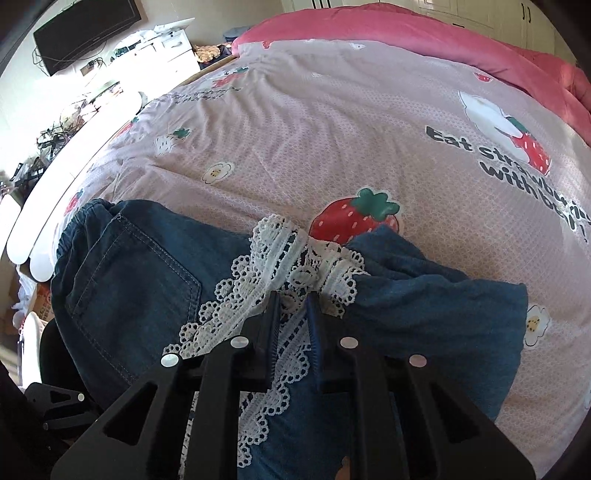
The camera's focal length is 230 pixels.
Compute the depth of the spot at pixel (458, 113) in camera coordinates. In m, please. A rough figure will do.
0.19 m.
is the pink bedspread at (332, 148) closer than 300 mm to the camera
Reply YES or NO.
YES.
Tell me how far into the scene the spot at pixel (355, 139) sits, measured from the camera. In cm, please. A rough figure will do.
19 cm.
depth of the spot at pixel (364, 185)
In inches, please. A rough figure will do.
6 in.
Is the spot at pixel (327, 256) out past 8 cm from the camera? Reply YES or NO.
YES.
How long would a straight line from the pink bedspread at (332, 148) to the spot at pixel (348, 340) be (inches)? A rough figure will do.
7 in.
